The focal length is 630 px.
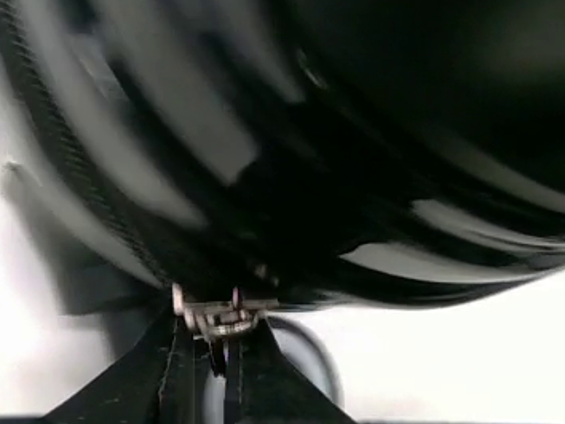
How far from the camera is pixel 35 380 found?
0.648ft

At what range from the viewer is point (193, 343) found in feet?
0.397

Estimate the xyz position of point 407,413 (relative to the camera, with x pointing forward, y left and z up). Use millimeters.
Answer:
(270, -54, -88)

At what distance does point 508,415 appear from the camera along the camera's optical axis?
0.987 feet

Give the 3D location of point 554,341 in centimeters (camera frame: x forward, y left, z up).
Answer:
(32.8, -14.0, -6.8)

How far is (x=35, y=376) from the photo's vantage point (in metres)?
0.198

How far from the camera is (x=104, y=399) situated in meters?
0.086

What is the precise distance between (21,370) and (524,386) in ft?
0.773

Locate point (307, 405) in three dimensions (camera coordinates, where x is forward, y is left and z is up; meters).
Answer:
(0.085, -0.003, -0.027)

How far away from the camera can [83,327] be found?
8.26 inches

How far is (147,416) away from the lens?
79 mm

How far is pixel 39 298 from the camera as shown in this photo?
0.667 ft

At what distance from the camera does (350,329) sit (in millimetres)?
263

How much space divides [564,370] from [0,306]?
0.275m
